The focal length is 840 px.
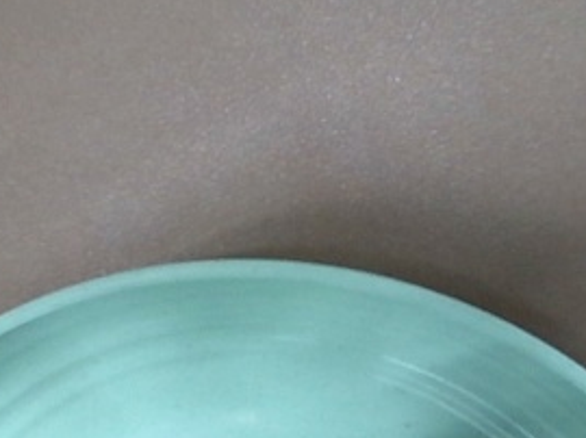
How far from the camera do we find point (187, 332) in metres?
0.156

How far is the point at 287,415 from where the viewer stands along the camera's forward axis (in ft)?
0.532

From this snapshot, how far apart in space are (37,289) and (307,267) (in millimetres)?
62

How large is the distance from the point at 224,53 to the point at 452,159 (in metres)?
0.049

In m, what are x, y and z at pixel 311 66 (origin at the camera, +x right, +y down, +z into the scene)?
(0.003, -0.029, 0.166)

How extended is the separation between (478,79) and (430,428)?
0.221 feet

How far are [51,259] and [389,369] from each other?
72 millimetres

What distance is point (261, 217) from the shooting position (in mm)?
167

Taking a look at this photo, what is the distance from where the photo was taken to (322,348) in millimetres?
157

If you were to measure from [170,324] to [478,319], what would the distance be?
55 mm

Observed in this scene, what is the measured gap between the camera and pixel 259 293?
14.8 centimetres

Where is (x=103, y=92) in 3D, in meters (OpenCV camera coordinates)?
(-0.038, -0.025, 0.169)

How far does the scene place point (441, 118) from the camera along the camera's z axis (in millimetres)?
165

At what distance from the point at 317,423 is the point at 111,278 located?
0.166ft

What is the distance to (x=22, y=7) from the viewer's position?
17.0 centimetres

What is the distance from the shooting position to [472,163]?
0.541ft

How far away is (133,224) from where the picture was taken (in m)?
0.169

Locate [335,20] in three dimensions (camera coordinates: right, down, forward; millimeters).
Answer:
(8, -38, 166)
